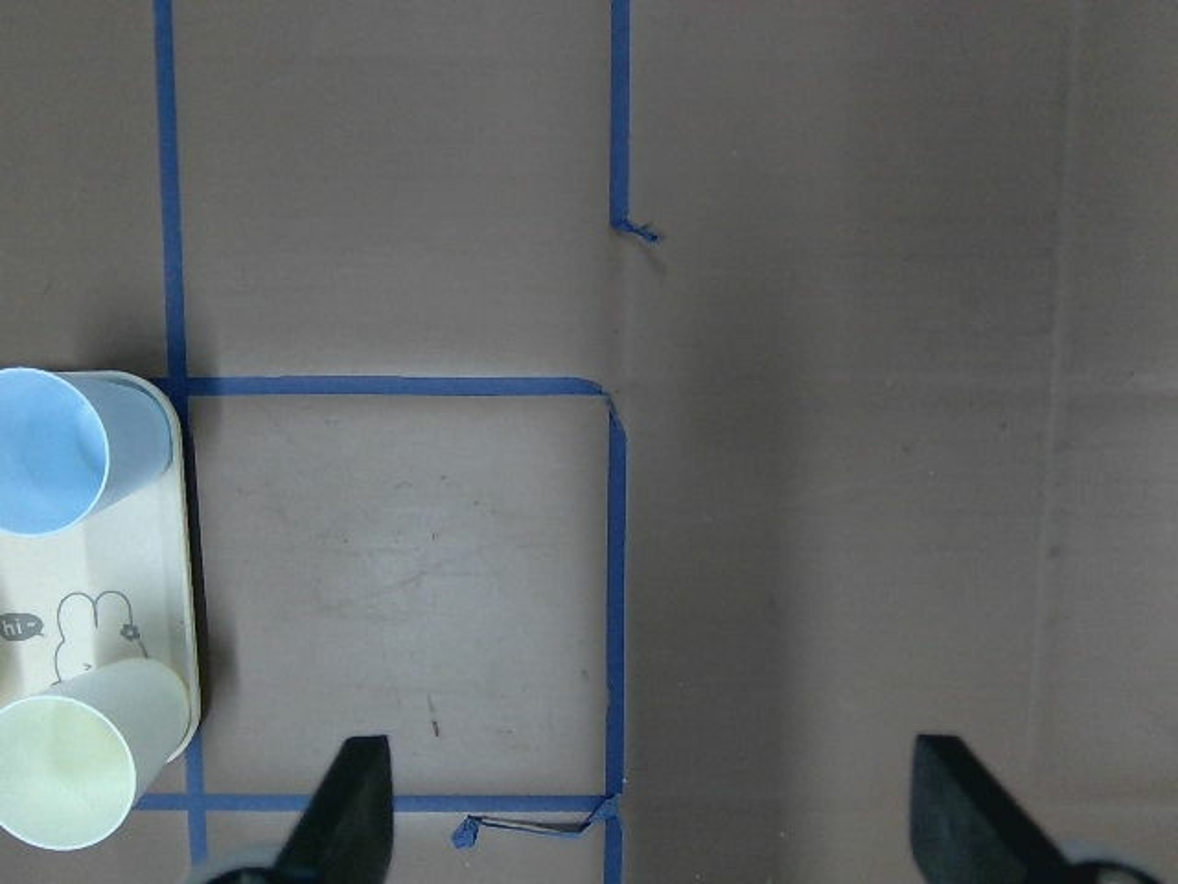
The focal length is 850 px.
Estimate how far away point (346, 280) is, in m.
0.459
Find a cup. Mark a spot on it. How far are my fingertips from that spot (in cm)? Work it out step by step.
Where the fingertips would meet: pixel (659, 751), depth: about 16.0 cm
Cup: pixel (87, 741), depth: about 47.3 cm
Ahead = object depth - fingertip depth = 47.3 - 16.0 = 31.3 cm
Right of the fingertips: about -29.4 cm
Down from the fingertips: about 10.7 cm
Straight-line distance = sqrt(ahead^2 + right^2 + down^2) = sqrt(31.3^2 + (-29.4)^2 + 10.7^2) = 44.3 cm
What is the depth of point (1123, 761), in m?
0.488
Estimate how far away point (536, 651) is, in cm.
48.0
